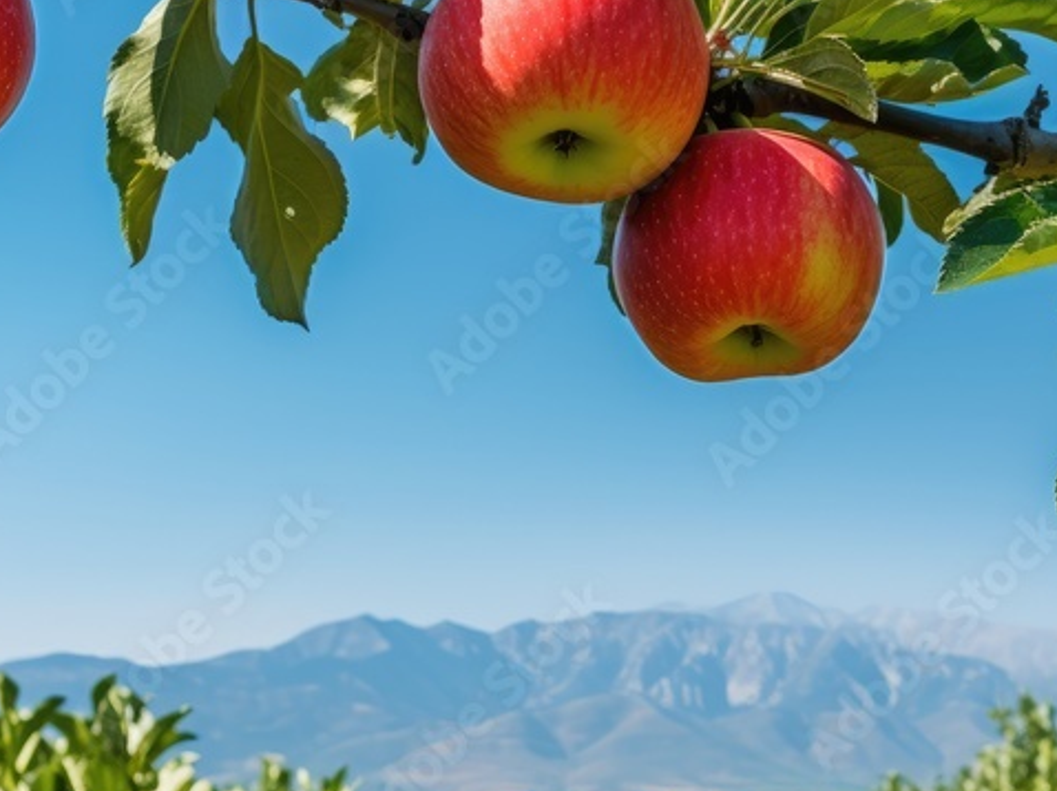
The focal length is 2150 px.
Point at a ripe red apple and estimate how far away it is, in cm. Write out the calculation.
Location: (750, 257)
Edges: (624, 308), (876, 206)
Apparent size = √((876 - 624)² + (308 - 206)²) = 272 px
Physical size ≈ 8.6 cm
Distance from the camera = focal length · physical size / apparent size = 2150 · 8.6 / 272 = 68.0 cm
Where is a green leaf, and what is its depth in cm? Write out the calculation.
Location: (279, 182)
Edges: (253, 36), (304, 325)
Apparent size = √((304 - 253)² + (325 - 36)²) = 293 px
Physical size ≈ 9.3 cm
Distance from the camera = focal length · physical size / apparent size = 2150 · 9.3 / 293 = 68.2 cm
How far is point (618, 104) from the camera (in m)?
0.62
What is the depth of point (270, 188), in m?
0.68
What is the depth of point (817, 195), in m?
0.67
